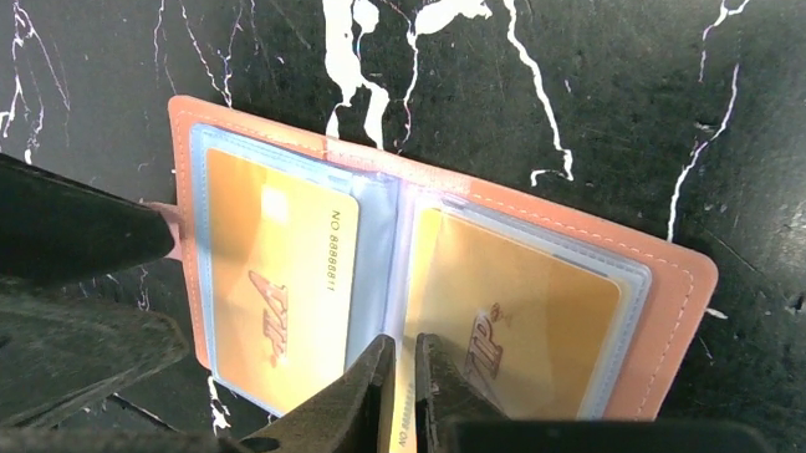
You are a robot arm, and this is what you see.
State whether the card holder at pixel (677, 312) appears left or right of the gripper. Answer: Right.
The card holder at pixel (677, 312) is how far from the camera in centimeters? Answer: 11.6 centimetres.
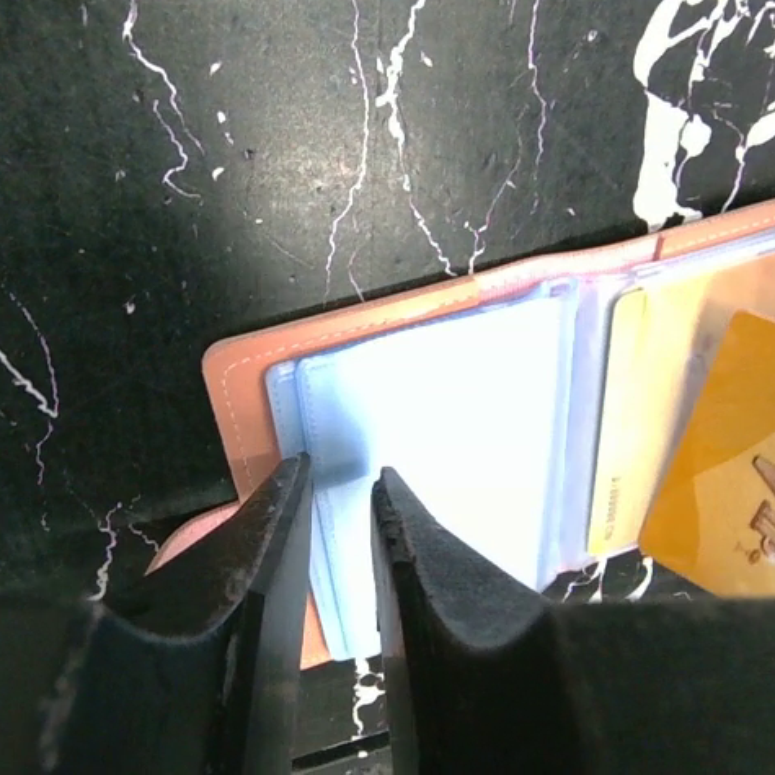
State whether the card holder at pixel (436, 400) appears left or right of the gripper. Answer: Right.
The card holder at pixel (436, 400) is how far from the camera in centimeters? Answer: 16.0 centimetres.
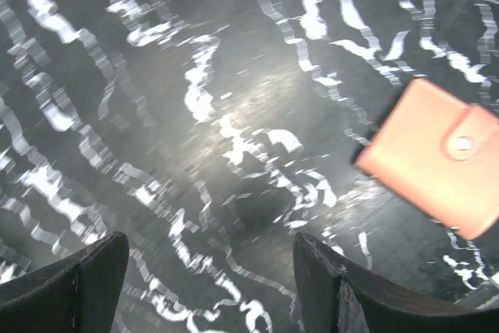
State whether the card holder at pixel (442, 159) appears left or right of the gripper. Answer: Right.
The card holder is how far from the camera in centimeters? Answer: 25.5 centimetres.
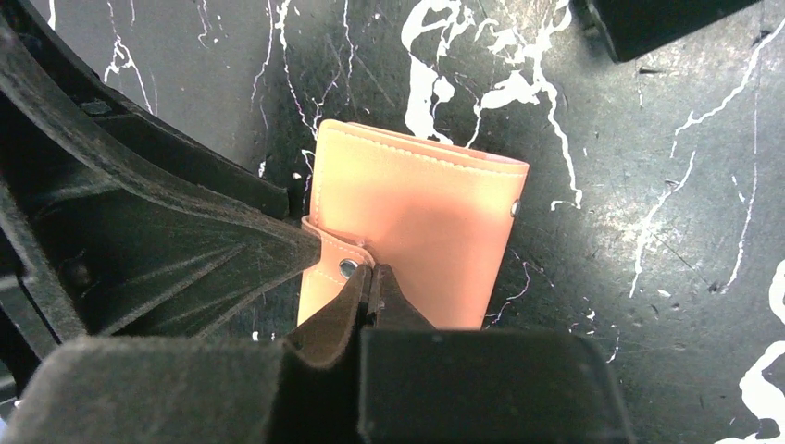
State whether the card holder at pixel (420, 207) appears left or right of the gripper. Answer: Right.
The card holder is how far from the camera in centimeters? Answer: 14.3 centimetres.
